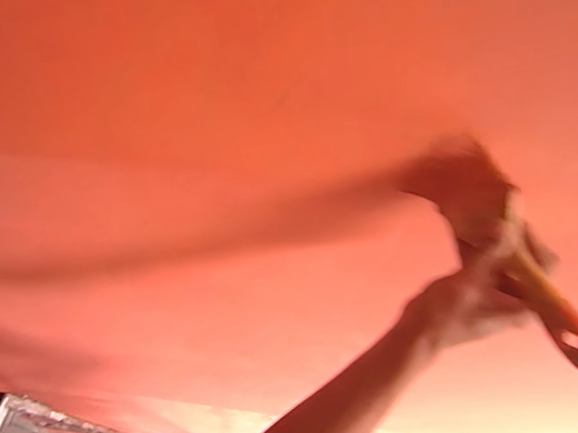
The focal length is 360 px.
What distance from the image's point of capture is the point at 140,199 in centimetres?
41.0

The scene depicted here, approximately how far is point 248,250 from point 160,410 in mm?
1124

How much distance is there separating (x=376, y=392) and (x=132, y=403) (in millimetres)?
1255

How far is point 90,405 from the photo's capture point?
1.190m

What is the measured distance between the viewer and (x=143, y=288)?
1.846ft

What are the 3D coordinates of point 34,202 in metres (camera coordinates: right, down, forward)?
(-0.316, -0.017, 0.423)

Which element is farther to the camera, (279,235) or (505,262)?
(279,235)

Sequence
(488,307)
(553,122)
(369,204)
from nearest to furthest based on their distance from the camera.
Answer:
(488,307), (369,204), (553,122)

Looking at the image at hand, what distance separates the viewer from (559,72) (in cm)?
97.4

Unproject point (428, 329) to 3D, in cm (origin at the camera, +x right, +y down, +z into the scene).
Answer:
(11.2, 9.2, 30.5)

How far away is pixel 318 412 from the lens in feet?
1.063

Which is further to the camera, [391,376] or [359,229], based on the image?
[359,229]

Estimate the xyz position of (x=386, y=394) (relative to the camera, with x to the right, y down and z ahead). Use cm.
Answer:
(7.8, 14.4, 30.2)

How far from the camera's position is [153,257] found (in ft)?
1.596

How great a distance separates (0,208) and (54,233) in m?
0.069

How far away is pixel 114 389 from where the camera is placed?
104.1 cm

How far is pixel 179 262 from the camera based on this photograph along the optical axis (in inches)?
19.28

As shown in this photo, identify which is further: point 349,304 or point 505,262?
point 349,304

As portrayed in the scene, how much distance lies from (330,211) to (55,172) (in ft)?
1.002

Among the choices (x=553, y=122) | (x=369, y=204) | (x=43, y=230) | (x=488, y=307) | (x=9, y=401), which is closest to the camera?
(x=488, y=307)

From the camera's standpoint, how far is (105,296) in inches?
23.51

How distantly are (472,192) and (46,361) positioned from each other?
1.026 meters

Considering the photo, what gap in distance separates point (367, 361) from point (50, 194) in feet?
1.295
